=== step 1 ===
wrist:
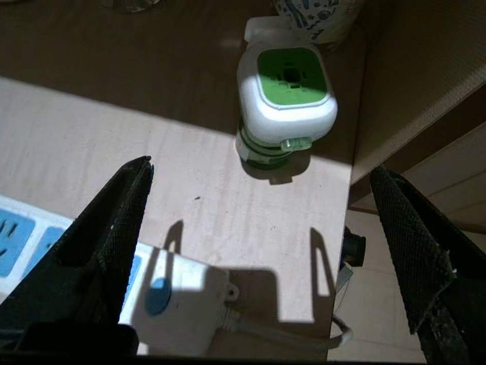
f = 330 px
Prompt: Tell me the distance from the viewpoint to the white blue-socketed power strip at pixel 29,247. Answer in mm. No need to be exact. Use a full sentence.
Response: The distance between the lens and the white blue-socketed power strip at pixel 29,247 is 208 millimetres.

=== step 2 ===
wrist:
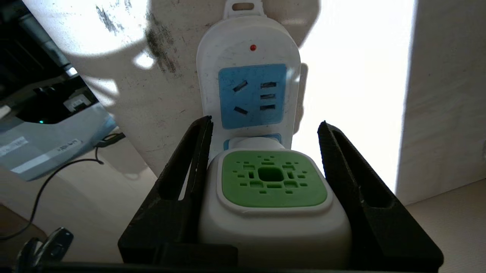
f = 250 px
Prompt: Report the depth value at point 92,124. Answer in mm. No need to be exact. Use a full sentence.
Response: As far as I can tell, point 92,124 is 643 millimetres from the camera.

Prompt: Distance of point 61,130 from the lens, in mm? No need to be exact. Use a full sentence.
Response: As far as I can tell, point 61,130 is 637 millimetres from the camera.

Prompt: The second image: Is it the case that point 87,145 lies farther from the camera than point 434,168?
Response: Yes

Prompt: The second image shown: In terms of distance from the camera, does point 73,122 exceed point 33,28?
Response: Yes

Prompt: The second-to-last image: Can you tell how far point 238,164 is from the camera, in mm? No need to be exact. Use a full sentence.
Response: Point 238,164 has a depth from the camera of 244 millimetres.

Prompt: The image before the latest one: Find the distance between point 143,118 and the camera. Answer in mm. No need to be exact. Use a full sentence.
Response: The range from the camera to point 143,118 is 252 millimetres.

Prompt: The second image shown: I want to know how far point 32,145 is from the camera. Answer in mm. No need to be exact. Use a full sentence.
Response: Looking through the camera, point 32,145 is about 642 millimetres away.

